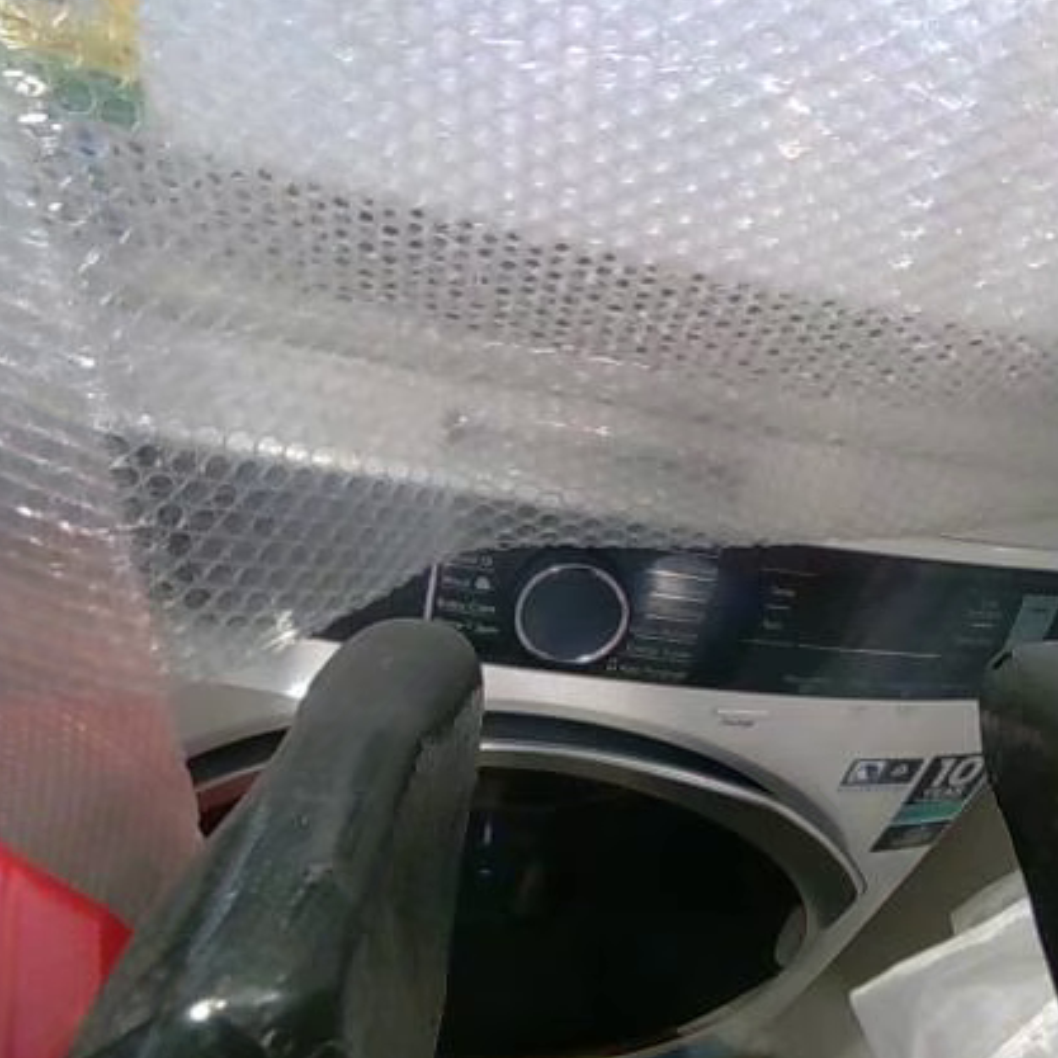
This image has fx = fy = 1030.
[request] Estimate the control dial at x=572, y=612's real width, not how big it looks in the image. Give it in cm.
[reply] Approximately 5.1 cm.
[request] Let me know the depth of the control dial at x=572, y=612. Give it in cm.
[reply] Approximately 46.2 cm.
